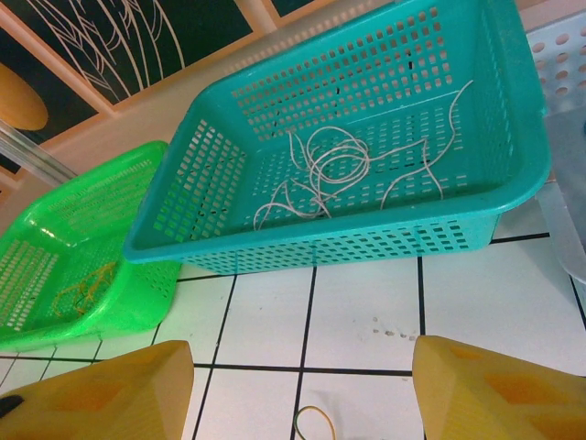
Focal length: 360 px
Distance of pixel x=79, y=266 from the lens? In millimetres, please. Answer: 594
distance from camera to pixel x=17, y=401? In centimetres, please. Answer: 6.4
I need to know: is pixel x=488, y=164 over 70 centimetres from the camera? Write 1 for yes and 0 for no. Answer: 0
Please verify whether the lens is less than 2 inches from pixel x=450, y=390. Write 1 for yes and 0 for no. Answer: 0
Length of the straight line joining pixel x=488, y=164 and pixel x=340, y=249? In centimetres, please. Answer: 13.9
